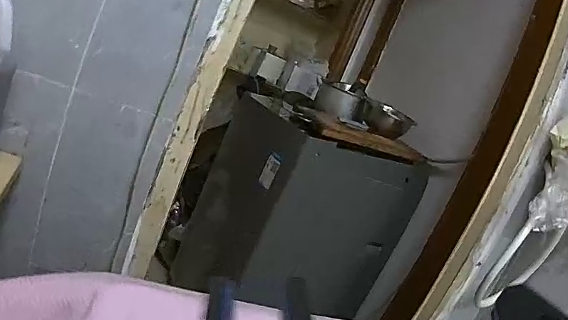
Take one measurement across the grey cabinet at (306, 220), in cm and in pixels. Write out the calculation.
Physical size ≈ 68.9 cm
Edge pixels: (204, 186), (394, 249)
Size in pixels = √((394 - 204)² + (249 - 186)²) = 200 px
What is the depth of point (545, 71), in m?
0.827
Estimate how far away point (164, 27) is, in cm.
57.4
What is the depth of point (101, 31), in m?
0.550
